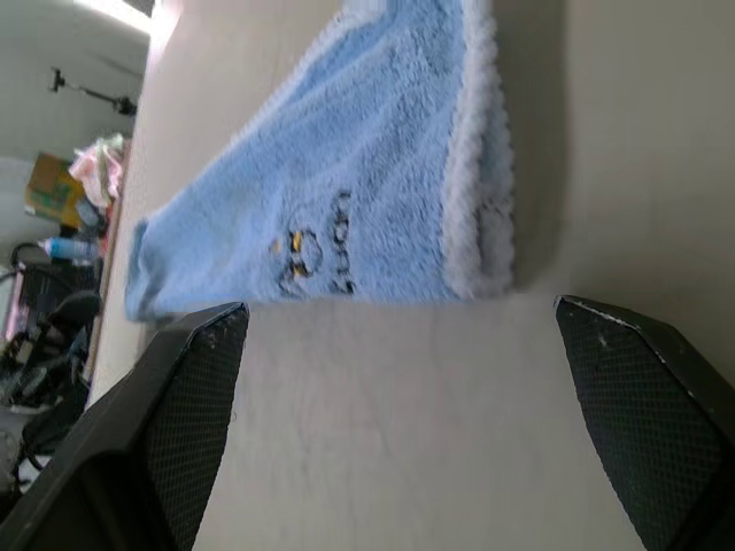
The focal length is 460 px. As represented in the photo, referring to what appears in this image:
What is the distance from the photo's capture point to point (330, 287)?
144 mm

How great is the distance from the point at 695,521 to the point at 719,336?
3.3 centimetres

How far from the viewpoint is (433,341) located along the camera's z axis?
0.424 ft

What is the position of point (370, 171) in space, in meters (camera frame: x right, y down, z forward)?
(0.002, -0.030, 0.131)

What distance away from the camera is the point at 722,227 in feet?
0.26

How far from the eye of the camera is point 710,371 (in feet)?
0.21

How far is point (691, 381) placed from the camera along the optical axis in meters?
0.06

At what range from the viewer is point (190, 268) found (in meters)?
0.29

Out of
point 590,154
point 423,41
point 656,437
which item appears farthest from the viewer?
point 423,41

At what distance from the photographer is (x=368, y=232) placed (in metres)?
0.13

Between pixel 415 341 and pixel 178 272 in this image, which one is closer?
pixel 415 341

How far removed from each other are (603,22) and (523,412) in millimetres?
91

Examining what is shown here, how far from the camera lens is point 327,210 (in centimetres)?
14.5

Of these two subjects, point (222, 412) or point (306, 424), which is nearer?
point (222, 412)

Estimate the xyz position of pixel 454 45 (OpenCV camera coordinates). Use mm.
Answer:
(24, -60, 118)

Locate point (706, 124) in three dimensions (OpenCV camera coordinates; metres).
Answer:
(0.064, -0.028, 0.083)

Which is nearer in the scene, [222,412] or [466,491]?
[222,412]

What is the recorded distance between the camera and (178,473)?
2.52 inches

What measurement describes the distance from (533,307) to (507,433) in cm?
3.1

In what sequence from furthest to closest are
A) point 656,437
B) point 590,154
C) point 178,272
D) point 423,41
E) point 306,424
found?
point 178,272 > point 306,424 > point 423,41 > point 590,154 > point 656,437

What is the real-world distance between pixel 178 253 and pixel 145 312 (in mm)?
92

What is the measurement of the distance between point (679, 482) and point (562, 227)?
0.181 feet

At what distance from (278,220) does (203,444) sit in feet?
0.38
